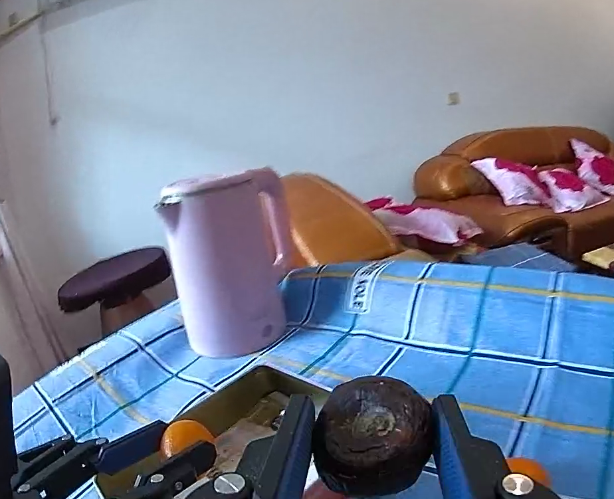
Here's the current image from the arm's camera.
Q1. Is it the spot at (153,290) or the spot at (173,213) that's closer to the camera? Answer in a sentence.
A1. The nearer to the camera, of the spot at (153,290) and the spot at (173,213), is the spot at (173,213).

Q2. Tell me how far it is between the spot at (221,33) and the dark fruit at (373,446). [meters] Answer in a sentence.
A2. The estimated distance from the dark fruit at (373,446) to the spot at (221,33) is 2.46 metres.

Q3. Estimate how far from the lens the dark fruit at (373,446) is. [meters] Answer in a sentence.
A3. From where the picture was taken, the dark fruit at (373,446) is about 0.10 metres away.

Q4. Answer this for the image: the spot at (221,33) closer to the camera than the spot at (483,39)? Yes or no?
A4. yes

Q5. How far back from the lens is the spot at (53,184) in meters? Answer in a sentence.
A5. Relative to the camera, the spot at (53,184) sits at a depth of 2.00 metres.

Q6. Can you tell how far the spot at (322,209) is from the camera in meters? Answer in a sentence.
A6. Judging by eye, the spot at (322,209) is 1.30 metres from the camera.

